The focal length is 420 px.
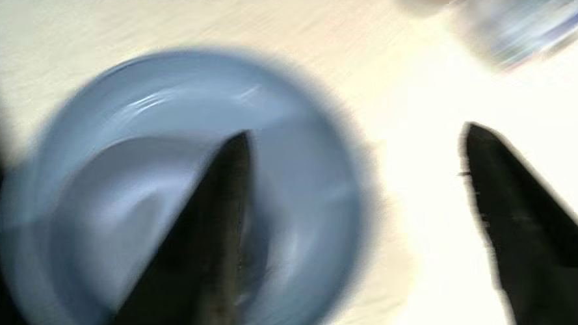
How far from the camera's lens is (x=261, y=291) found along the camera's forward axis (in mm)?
272

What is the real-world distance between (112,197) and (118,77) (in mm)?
78

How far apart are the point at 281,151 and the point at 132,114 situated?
0.338 feet

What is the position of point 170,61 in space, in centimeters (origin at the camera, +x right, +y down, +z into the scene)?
(-7.8, -6.7, 28.7)

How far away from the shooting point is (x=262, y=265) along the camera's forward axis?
27.8cm

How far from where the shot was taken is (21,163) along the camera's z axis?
283 mm

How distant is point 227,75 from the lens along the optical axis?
30.0cm

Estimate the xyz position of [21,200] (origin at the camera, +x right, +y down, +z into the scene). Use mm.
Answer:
(-161, 23, 268)

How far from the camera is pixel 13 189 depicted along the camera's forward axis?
27.5 centimetres

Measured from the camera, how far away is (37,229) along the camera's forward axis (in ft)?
0.86

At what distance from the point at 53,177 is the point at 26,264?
54 millimetres

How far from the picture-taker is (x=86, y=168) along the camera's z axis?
0.28 metres

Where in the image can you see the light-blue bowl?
(181, 188)

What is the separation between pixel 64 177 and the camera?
0.916 ft

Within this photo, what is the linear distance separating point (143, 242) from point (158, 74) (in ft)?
0.36
